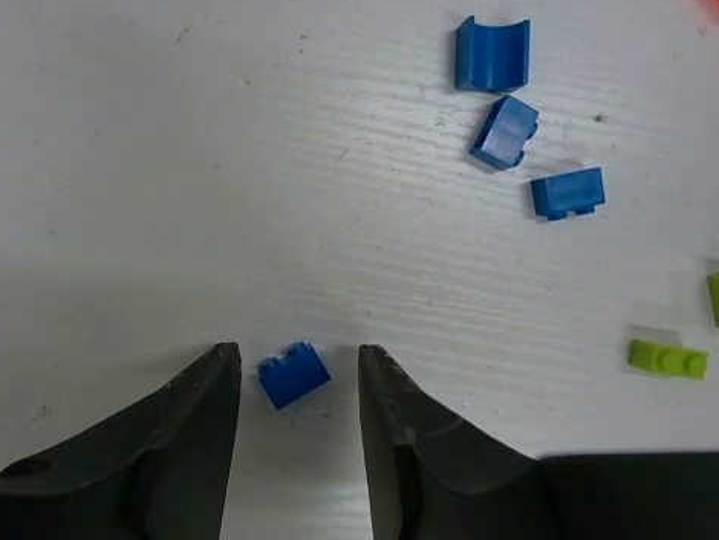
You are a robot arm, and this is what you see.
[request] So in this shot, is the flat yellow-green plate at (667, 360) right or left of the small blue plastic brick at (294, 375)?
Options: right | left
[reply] right
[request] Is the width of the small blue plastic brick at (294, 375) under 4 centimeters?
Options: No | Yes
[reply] Yes
